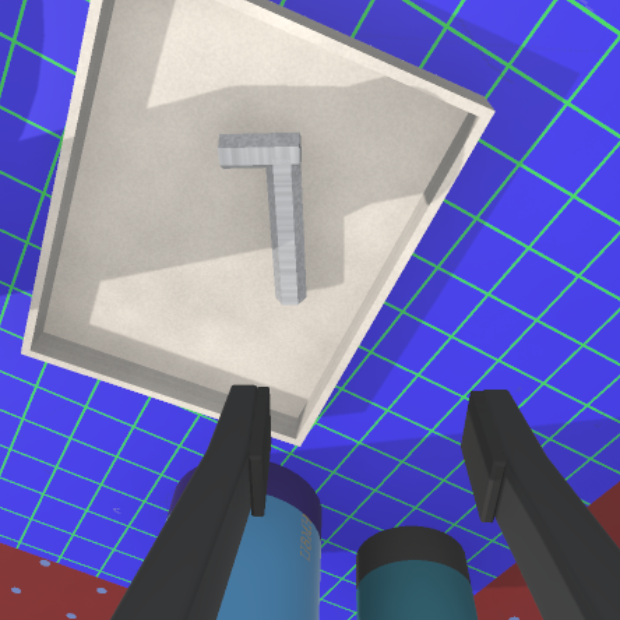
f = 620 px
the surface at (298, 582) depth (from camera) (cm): 20
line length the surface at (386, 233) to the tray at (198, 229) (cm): 5
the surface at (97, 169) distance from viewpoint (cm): 16
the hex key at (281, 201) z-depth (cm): 16
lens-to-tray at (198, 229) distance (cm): 17
